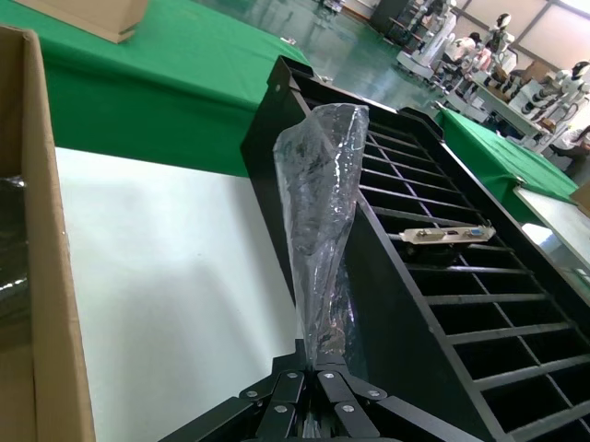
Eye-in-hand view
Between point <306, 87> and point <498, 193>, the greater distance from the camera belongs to point <498, 193>.
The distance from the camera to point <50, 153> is 0.19 meters.
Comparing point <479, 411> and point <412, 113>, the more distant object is point <412, 113>.
